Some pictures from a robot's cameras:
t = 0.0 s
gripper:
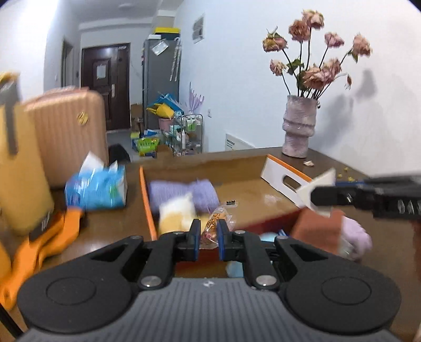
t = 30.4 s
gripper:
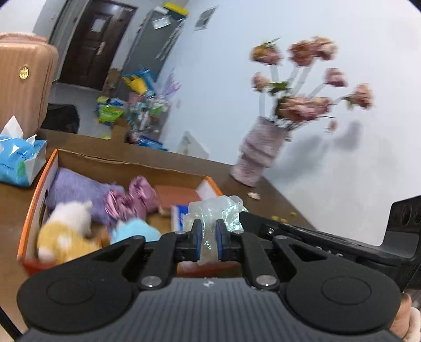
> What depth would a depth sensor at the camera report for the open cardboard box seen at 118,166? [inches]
Around 13.3 in
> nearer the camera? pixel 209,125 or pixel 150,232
Pixel 150,232
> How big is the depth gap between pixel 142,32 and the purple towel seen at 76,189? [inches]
Around 72.3 in
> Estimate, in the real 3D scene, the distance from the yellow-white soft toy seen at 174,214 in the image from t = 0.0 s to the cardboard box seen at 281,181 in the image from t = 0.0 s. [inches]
Around 11.5 in
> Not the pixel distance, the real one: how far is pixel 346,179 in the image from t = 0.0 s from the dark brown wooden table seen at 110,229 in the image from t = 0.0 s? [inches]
Around 27.4 in
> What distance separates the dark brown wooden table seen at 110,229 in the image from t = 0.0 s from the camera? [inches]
Around 12.4 in
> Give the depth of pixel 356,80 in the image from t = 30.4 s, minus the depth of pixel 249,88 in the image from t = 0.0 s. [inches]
-29.6 in
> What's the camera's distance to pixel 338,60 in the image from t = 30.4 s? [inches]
Around 23.7 in
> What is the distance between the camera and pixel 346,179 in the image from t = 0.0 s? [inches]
Around 21.9 in
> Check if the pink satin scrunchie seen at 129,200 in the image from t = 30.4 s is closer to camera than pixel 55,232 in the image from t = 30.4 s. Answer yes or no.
No
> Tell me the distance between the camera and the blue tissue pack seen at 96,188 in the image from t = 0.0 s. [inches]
Around 13.7 in
